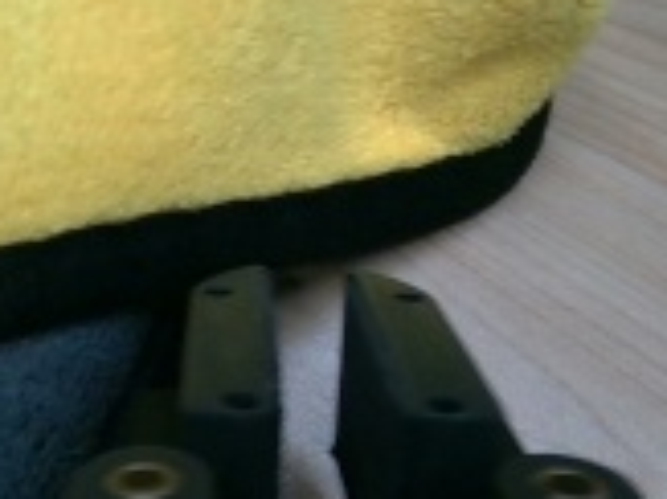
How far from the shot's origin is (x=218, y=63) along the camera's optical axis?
0.13m

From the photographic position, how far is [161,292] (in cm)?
11.1

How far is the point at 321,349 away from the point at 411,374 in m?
0.04

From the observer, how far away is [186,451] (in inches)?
2.88

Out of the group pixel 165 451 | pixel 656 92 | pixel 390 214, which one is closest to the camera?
pixel 165 451

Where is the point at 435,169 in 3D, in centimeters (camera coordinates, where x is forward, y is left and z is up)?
(13.6, -1.5, 1.2)

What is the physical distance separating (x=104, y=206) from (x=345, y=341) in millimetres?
37

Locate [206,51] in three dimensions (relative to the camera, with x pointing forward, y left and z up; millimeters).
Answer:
(127, 18, 28)

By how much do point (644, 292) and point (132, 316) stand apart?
0.08 metres

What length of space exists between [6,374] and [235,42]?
58 mm

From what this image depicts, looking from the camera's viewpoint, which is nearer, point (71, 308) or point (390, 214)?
point (71, 308)

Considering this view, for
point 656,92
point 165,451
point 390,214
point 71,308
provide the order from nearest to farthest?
point 165,451 < point 71,308 < point 390,214 < point 656,92

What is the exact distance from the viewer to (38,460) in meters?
0.09

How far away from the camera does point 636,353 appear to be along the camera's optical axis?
134 mm

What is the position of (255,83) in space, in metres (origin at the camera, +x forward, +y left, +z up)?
(0.130, 0.012, 0.024)

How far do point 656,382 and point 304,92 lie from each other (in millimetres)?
65

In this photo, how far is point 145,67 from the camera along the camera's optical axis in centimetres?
12.5

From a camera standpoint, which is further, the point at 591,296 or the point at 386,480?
the point at 591,296

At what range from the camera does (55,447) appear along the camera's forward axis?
0.308ft

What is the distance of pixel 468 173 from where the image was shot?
0.465 feet

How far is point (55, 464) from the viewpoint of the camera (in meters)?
0.09

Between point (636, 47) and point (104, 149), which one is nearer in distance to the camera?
point (104, 149)
